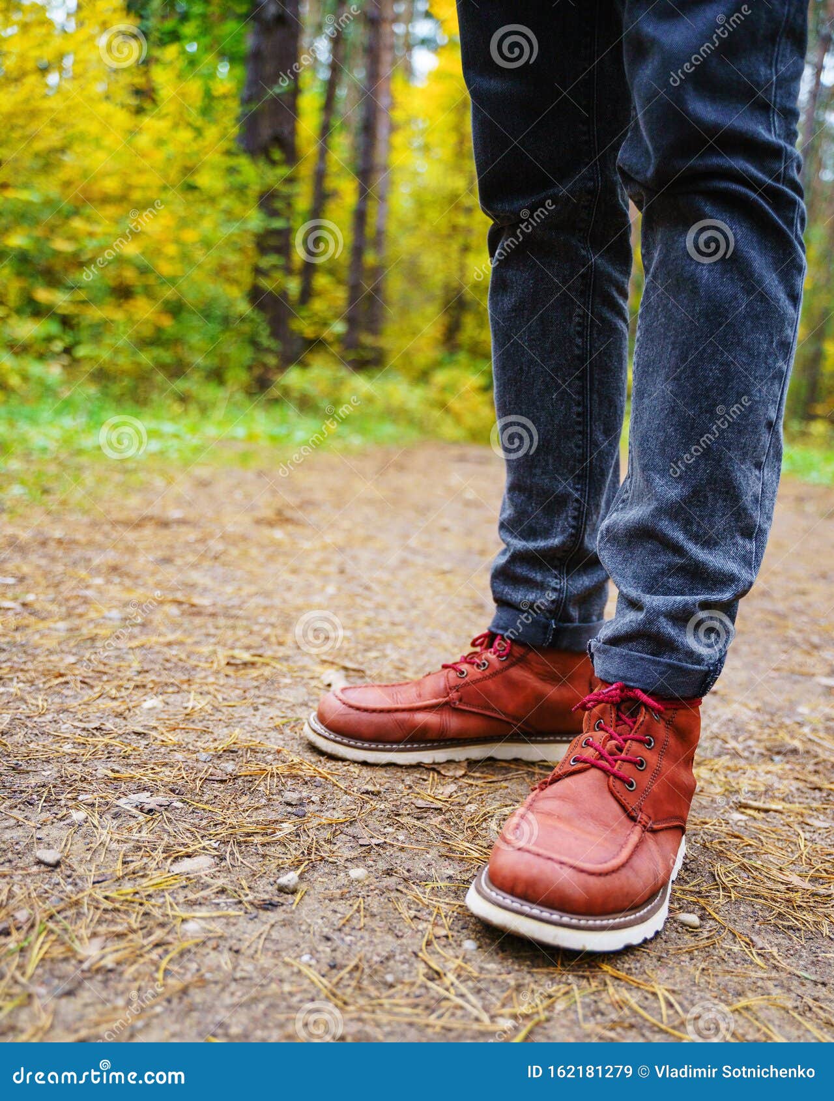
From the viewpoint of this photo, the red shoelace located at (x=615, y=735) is 0.840 m away.
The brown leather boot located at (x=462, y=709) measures 0.098 m across.
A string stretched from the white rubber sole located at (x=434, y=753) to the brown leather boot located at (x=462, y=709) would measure 0.053 m.
